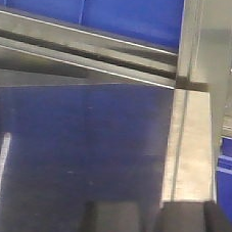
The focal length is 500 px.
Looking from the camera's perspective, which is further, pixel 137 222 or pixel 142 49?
pixel 142 49

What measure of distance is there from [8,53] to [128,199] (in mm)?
321

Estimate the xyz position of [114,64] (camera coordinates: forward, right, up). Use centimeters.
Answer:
(63.9, -0.1, 6.5)

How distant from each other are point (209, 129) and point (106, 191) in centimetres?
15.2

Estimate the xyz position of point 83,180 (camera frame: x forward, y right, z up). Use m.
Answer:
(0.393, -0.025, -0.049)

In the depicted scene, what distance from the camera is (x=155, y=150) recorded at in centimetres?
44.2

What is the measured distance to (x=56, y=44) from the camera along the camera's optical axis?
646 millimetres

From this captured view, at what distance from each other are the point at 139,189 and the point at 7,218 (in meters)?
0.099

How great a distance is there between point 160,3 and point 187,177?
0.299 metres

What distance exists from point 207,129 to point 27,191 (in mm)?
196

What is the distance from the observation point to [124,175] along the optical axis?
1.320 ft

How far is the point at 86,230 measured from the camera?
0.336 feet

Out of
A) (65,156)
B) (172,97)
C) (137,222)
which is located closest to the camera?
(137,222)

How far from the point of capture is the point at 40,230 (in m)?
0.335

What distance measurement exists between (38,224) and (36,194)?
0.116 ft

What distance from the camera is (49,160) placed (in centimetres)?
41.6

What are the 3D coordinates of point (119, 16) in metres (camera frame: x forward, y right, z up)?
(0.650, 0.004, 0.128)

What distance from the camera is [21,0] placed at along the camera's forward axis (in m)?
0.660

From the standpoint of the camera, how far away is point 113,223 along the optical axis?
102mm

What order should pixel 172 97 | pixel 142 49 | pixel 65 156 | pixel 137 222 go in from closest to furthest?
pixel 137 222 < pixel 65 156 < pixel 172 97 < pixel 142 49

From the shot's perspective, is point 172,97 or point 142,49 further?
point 142,49

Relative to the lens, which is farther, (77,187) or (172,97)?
(172,97)

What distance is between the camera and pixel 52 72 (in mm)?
625
